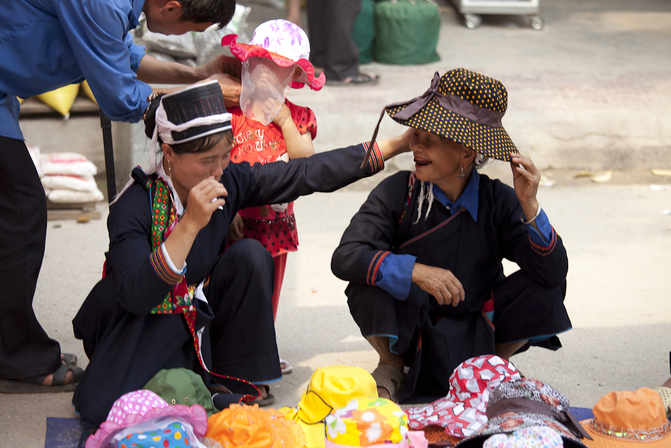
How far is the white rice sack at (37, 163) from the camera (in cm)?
851.6
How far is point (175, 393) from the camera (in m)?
4.270
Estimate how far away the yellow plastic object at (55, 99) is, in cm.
910.9
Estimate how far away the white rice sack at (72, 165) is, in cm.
863.3
